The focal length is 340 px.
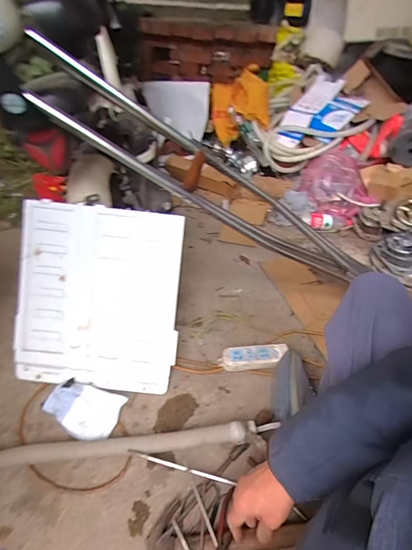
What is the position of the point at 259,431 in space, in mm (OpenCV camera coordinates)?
(107, 311, 679)

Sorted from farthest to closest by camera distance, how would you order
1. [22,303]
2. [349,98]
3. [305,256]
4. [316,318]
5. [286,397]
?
[349,98]
[316,318]
[305,256]
[22,303]
[286,397]

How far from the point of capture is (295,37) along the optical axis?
150.8 cm

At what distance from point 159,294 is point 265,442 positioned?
376 mm

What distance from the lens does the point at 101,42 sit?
47.09 inches

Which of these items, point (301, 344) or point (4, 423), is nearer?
point (4, 423)

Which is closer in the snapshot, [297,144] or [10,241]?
[10,241]

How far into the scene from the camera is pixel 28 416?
741mm

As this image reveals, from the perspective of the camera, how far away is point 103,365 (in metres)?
0.786

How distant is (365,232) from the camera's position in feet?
4.124

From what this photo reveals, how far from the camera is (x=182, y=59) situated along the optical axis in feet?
5.372

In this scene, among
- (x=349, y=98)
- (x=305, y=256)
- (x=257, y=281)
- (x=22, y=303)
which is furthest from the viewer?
(x=349, y=98)

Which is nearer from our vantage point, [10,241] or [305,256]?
[305,256]

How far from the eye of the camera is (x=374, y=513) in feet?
0.809

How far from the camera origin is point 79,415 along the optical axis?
721mm

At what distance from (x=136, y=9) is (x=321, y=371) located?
4.964 ft

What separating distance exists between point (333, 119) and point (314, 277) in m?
0.726

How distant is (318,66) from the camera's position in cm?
145.0

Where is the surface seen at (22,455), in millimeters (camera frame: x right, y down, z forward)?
(-347, 340, 646)

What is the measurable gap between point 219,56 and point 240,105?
52.5 cm

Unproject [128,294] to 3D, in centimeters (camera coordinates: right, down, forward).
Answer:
(-17.8, 4.5, 78.8)

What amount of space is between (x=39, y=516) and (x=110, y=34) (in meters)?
1.379

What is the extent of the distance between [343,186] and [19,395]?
1.265m
